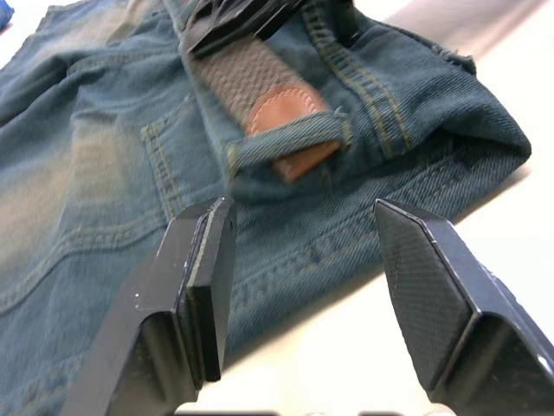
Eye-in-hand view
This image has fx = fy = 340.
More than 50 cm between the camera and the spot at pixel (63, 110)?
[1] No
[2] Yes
1
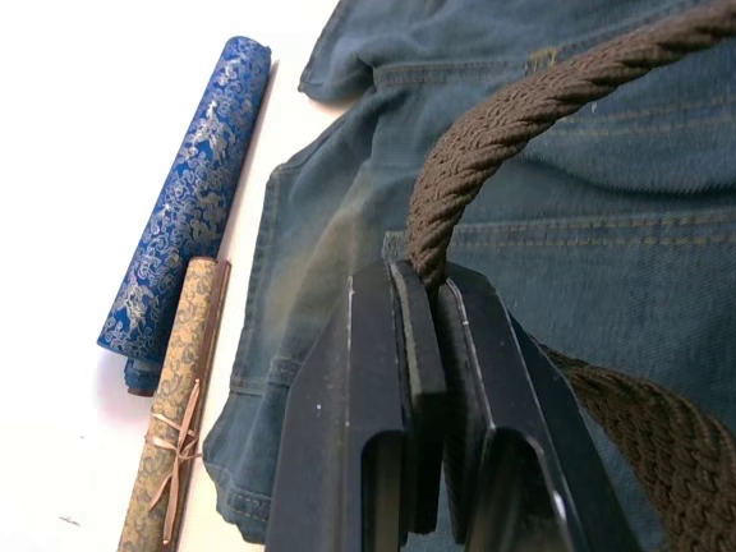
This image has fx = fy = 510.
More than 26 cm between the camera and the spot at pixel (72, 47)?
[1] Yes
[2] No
1
